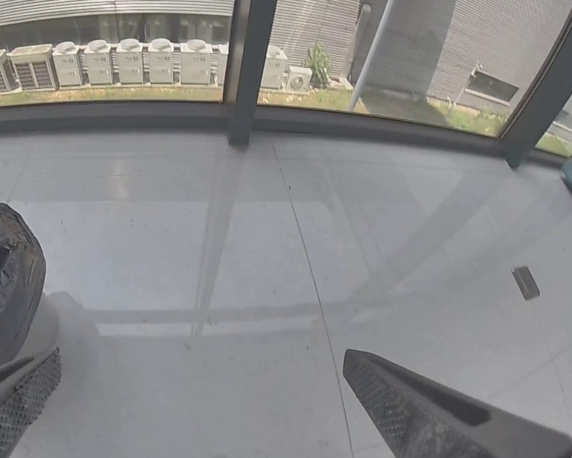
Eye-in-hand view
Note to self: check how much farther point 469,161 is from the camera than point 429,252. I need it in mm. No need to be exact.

417

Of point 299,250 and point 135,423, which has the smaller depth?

point 135,423

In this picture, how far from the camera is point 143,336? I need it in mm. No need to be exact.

526

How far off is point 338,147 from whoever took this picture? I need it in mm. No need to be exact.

1054

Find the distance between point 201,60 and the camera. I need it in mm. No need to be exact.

821

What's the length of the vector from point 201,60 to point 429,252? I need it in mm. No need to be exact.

896

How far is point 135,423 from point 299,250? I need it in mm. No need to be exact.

522

